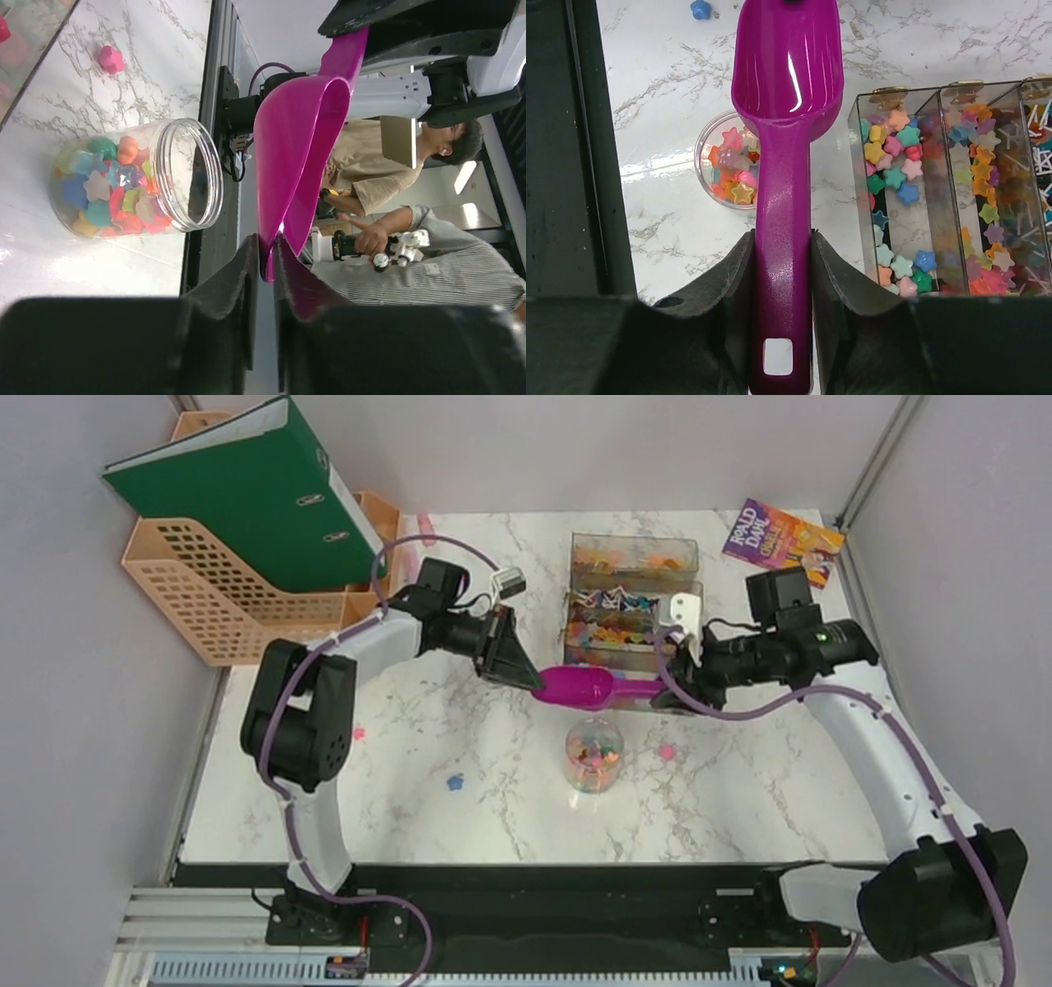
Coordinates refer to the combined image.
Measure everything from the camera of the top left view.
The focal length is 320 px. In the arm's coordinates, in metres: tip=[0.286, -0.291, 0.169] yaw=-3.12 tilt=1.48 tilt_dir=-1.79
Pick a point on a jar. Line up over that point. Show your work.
Jar: pixel (134, 177)
Spot straight below the gripper: (18, 267)
Error right in the image ≈ 0.021 m
Error up in the image ≈ 0.063 m
Image right, in the arm's axes = (cos(yaw), sin(yaw)) = (cos(-3.12), sin(-3.12)) = (-1.000, -0.022)
Image up, in the arm's axes = (-sin(yaw), cos(yaw)) = (0.022, -1.000)
Move = error right × image right + error up × image up = 0.021 × (-1.000, -0.022) + 0.063 × (0.022, -1.000) = (-0.020, -0.063) m
Target = tip + move = (0.286, -0.291) + (-0.020, -0.063) = (0.266, -0.354) m
Length of the move = √((-0.020)² + (-0.063)²) = 0.066 m
Lined up before the move (within 0.02 m)? 0.066 ≥ 0.02, so no
